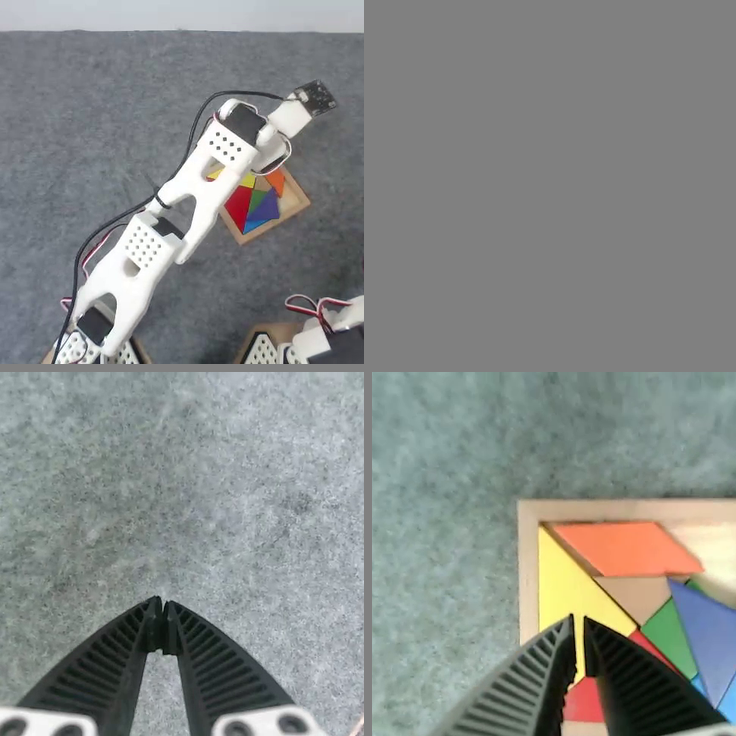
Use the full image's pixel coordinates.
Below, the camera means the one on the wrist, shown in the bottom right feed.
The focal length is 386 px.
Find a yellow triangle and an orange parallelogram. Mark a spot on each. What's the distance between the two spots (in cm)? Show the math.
Yellow triangle: pixel (558, 588), depth ~ 18.6 cm
Orange parallelogram: pixel (622, 545), depth ~ 18.2 cm
Gap across the image ~ 3.7 cm
Depth gap = 18.6 - 18.2 = 0.4 cm
Total distance = sqrt(gap across the image**2 + depth gap**2) = sqrt(3.7**2 + 0.4**2) = 3.7 cm
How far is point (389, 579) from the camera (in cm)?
20.6
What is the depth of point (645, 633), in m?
0.184
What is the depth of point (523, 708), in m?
0.088
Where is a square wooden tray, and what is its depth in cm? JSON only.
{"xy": [644, 506], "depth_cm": 18.2}
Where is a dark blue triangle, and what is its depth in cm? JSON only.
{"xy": [712, 631], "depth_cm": 17.8}
